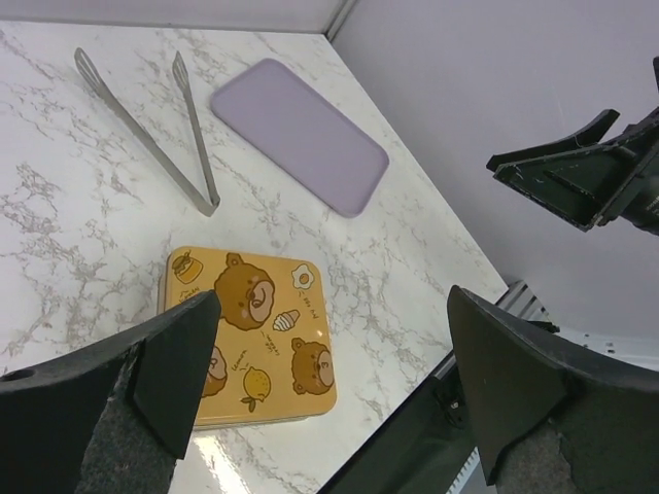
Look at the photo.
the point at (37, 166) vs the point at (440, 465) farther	The point at (440, 465).
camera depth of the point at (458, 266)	771 mm.
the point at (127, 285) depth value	440 mm.
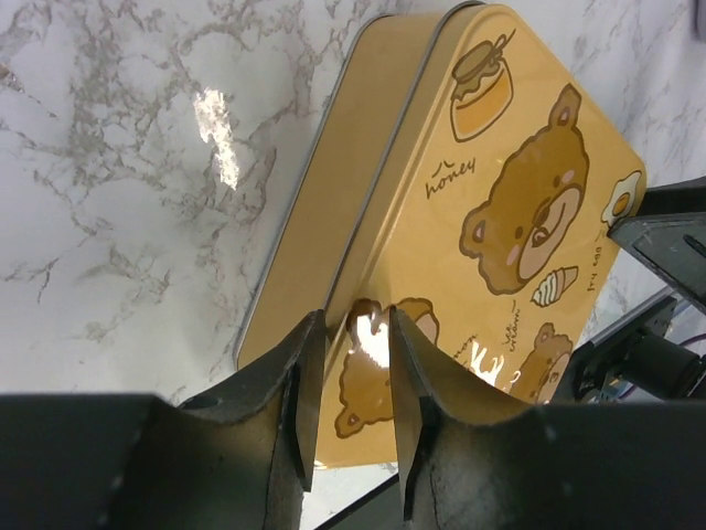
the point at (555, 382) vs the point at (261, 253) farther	The point at (555, 382).
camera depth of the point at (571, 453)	31 mm.
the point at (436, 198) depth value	155 mm.
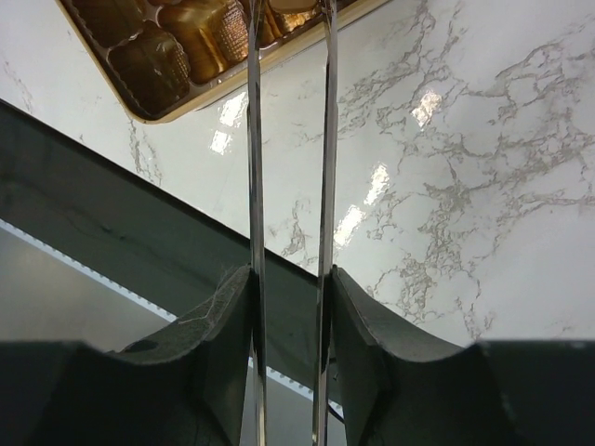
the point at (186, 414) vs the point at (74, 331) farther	The point at (74, 331).
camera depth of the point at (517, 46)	204 mm.
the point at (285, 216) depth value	287 mm.
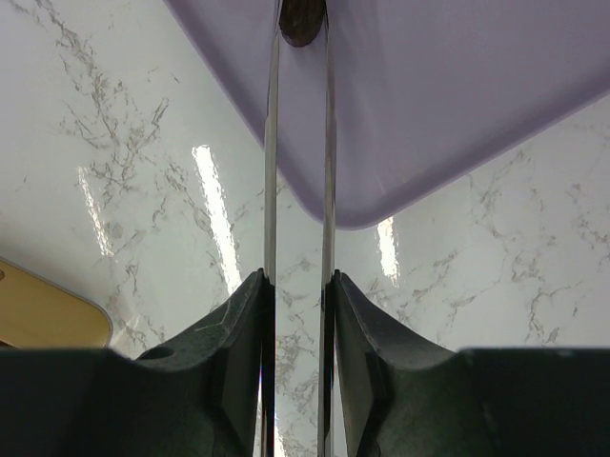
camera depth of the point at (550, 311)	243 mm.
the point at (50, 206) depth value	254 mm.
